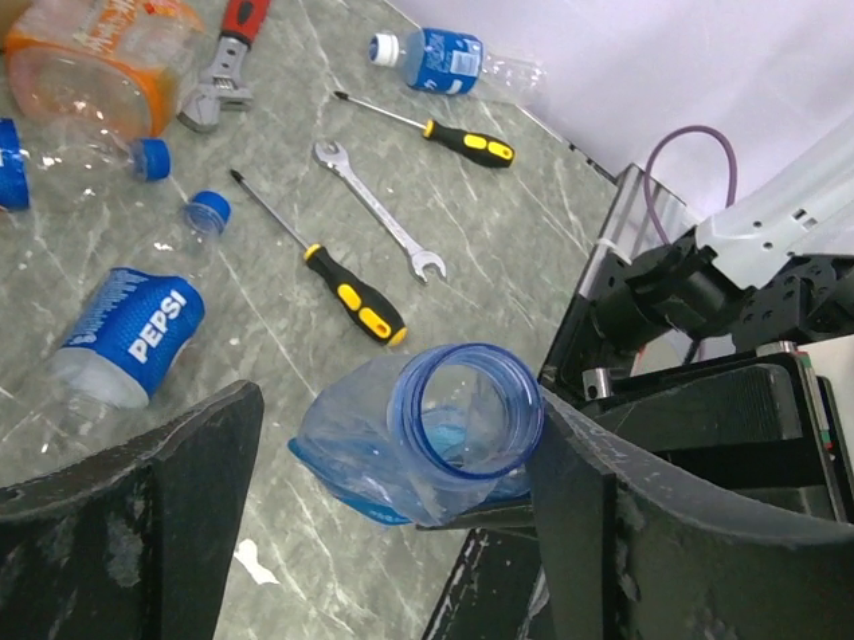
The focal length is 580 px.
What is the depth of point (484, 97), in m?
0.68
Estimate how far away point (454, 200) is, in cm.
58.7
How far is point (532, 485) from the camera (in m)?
0.13
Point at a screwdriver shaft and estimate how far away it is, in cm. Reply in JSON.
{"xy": [236, 175], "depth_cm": 48.4}
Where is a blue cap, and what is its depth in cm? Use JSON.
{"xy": [210, 208], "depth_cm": 42.6}
